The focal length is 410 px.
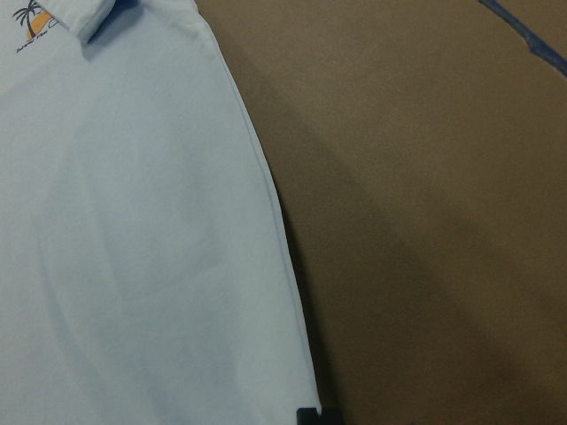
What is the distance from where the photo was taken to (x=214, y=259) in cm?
26.5

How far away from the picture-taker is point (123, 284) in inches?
11.03

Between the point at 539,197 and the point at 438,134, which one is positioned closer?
the point at 539,197

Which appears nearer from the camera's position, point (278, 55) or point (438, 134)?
point (438, 134)

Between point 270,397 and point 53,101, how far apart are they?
31.9cm

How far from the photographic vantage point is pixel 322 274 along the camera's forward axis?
24.1 cm

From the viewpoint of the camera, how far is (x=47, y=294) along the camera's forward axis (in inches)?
11.73

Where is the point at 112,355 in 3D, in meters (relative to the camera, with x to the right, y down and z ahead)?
(-0.111, 0.093, 0.265)

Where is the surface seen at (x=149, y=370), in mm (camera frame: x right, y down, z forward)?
(-84, 99, 254)

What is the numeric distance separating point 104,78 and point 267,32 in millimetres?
151

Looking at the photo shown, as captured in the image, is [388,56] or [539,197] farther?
[388,56]

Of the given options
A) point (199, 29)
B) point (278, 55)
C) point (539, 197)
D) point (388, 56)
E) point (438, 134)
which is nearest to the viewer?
point (539, 197)

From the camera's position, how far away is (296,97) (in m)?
0.289

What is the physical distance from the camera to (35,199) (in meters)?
0.334

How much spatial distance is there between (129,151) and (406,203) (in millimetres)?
211

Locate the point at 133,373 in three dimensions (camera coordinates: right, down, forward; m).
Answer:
(-0.095, 0.102, 0.256)

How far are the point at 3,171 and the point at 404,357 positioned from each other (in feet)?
1.178

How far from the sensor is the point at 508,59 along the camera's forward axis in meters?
0.249

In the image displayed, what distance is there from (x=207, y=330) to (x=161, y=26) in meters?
0.264

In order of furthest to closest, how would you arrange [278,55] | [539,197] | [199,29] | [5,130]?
[5,130]
[199,29]
[278,55]
[539,197]

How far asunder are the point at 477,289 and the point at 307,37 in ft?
0.686

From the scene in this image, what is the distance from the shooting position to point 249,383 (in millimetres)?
232

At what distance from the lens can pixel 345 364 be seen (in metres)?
0.221
